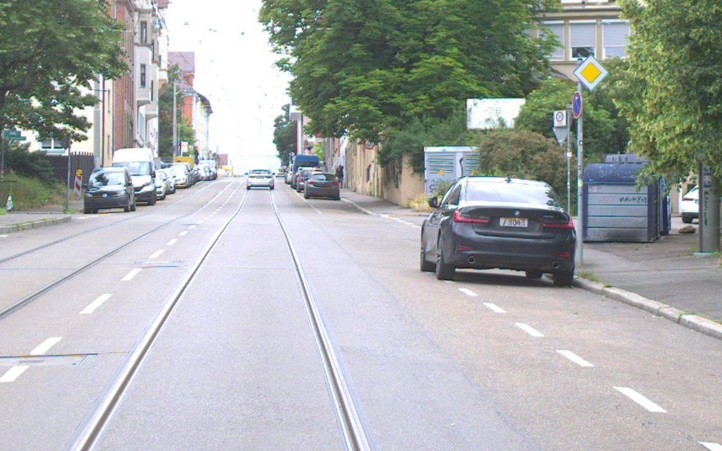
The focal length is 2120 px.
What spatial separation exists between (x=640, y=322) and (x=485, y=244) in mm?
6080

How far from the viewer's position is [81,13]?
7915cm

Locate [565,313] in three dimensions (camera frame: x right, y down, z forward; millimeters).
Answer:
(2186, 934, 22813)

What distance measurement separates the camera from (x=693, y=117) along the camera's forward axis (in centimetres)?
3280

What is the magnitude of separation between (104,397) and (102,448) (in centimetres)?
239

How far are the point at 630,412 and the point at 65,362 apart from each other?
468 centimetres

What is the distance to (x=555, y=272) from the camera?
28.6 metres

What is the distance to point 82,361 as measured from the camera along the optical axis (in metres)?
16.0

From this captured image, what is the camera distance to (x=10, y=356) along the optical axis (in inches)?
647

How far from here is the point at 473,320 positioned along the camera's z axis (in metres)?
21.0

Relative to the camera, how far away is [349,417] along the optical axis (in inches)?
497

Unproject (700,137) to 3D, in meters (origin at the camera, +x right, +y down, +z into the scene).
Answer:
(5.21, -1.35, 32.76)

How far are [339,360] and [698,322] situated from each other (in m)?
6.56

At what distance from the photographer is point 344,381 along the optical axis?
1470 centimetres

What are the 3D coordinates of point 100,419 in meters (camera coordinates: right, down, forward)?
(-1.52, 1.12, 12.35)

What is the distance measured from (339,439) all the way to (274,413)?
3.45 ft

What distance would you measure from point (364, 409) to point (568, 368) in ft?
12.0

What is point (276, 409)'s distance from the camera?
506 inches
